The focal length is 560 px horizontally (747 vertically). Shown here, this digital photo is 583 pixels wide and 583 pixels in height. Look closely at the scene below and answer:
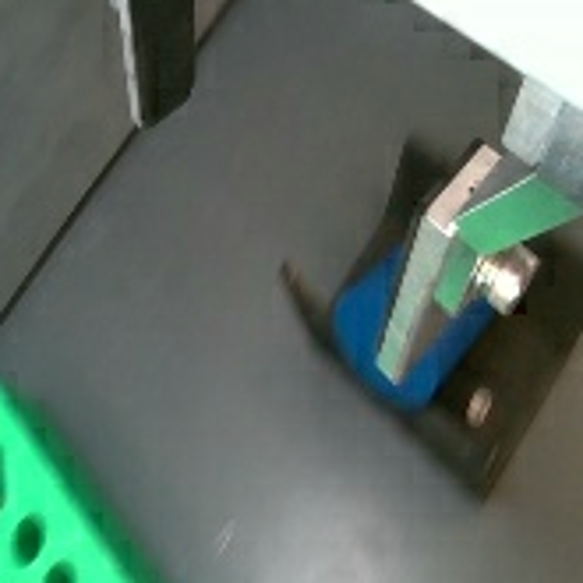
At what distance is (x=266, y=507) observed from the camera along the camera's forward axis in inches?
12.72

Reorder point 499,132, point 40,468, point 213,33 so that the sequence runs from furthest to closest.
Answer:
point 213,33, point 499,132, point 40,468

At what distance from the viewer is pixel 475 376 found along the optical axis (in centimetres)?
31.3

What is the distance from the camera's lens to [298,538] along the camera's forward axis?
313 mm

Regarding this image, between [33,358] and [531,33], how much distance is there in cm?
40.5

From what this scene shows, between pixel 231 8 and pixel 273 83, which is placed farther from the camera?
pixel 231 8

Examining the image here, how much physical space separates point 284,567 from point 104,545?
101mm

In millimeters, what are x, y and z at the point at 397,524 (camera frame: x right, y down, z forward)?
(57, 95, 304)

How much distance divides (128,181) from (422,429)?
0.274 m

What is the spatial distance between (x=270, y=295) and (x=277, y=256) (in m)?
0.022

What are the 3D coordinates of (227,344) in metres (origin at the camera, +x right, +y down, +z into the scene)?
(-0.043, 0.027, 0.365)

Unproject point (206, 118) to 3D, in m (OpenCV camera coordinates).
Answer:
(-0.067, -0.102, 0.435)

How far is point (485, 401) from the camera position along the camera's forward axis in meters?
0.301

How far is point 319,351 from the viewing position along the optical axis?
34.6 cm

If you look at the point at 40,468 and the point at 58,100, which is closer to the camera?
the point at 40,468

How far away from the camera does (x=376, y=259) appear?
35.1cm

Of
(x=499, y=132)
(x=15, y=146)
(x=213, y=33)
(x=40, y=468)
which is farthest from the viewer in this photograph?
(x=213, y=33)

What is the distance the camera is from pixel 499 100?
37.5 cm

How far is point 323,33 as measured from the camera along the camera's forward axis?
0.433 meters

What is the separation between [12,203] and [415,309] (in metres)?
0.383

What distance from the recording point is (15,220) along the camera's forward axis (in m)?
0.415

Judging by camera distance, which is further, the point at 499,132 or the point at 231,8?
the point at 231,8

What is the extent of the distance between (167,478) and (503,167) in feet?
0.938
